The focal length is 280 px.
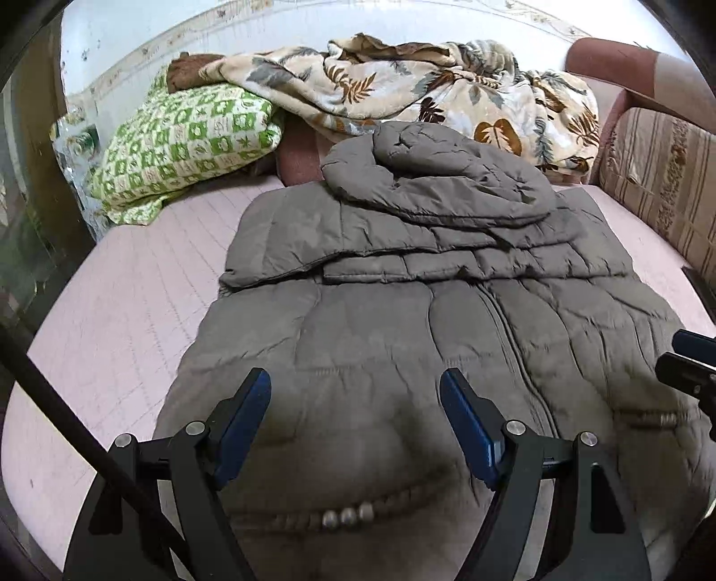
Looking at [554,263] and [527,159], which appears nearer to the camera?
[554,263]

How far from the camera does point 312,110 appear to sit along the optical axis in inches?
16.38

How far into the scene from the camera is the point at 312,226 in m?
0.242

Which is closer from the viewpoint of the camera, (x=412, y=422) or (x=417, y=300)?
(x=412, y=422)

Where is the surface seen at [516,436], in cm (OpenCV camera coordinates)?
(4.9, 4.2, 6.6)

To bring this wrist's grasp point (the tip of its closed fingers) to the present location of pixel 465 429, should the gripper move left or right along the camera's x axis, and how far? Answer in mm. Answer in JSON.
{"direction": "right", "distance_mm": 38}

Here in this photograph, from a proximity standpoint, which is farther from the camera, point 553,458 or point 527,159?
point 527,159

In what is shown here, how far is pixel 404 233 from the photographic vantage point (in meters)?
0.231

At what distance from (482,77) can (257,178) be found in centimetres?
62.6

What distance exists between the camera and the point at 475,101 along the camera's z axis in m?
0.439

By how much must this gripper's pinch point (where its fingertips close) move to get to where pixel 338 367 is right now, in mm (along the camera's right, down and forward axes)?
(-11, 9, 43)

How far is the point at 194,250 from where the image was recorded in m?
0.365

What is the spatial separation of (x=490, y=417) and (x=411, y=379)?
86mm

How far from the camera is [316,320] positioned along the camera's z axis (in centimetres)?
20.5

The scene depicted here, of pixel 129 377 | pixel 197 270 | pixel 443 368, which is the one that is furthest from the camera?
pixel 197 270

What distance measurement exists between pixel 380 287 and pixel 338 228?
64 mm

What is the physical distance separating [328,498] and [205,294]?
258 mm

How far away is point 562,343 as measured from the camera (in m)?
0.169

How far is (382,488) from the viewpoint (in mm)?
116

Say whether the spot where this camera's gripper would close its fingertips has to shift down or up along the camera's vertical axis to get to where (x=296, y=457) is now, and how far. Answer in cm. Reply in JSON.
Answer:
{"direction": "down", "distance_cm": 5.2}

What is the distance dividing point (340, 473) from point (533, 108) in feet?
2.421

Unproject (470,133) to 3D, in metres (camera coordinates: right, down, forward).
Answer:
(0.234, -0.341, 0.459)

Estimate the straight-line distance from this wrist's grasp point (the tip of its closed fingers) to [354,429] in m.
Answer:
0.040

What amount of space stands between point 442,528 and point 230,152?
22.42 inches

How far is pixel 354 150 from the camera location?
299 millimetres

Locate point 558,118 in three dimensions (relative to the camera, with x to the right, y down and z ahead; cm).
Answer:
(53.5, -47.9, 46.2)

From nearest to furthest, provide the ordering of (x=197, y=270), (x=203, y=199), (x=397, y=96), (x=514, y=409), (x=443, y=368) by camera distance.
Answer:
1. (x=514, y=409)
2. (x=443, y=368)
3. (x=197, y=270)
4. (x=397, y=96)
5. (x=203, y=199)
